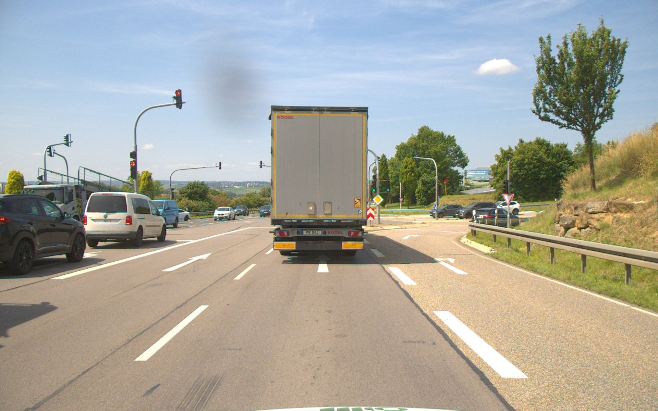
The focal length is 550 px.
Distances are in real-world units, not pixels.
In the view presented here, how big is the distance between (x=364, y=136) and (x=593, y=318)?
739 cm

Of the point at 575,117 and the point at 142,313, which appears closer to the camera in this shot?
the point at 142,313

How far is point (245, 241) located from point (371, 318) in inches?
648

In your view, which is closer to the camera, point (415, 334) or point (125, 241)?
point (415, 334)

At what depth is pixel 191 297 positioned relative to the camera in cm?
928

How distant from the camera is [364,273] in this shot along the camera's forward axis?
12.7 metres

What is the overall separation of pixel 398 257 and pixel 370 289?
668cm

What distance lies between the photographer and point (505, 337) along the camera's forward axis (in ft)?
21.4

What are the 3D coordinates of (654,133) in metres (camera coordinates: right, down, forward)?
(10.88, -2.23, 18.78)

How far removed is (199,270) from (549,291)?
25.3 ft

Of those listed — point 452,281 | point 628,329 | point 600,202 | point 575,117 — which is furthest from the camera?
point 575,117

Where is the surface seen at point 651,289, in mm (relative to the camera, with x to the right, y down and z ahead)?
(5709, 1508, 9959)

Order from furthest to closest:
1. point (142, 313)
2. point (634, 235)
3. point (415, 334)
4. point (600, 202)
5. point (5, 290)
point (600, 202)
point (634, 235)
point (5, 290)
point (142, 313)
point (415, 334)

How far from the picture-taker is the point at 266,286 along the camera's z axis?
10.7 metres

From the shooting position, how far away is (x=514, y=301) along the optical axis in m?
9.16

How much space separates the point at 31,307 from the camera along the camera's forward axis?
8306 millimetres

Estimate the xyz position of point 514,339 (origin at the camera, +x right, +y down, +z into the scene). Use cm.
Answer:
(214, 156, 655)

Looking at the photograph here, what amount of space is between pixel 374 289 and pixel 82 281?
232 inches

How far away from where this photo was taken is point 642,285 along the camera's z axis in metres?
11.6

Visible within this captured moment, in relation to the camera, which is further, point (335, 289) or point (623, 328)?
point (335, 289)

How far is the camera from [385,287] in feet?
34.6

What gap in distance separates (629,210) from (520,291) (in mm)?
7953

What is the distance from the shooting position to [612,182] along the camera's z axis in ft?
65.3
